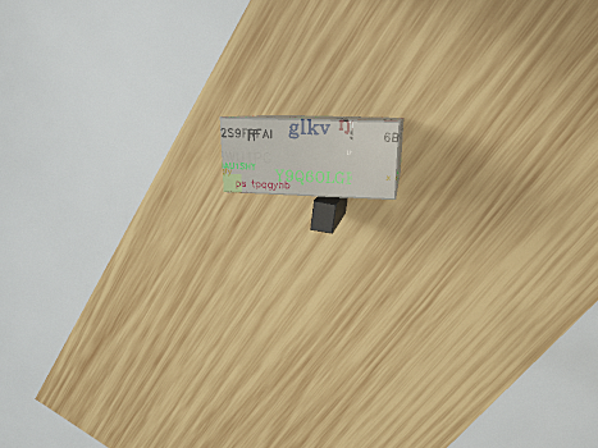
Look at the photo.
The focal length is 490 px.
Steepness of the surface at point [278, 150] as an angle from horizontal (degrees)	0 degrees
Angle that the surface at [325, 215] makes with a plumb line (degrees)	90 degrees
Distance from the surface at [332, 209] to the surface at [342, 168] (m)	0.053 m
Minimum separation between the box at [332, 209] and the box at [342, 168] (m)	0.010 m
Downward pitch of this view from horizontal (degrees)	72 degrees
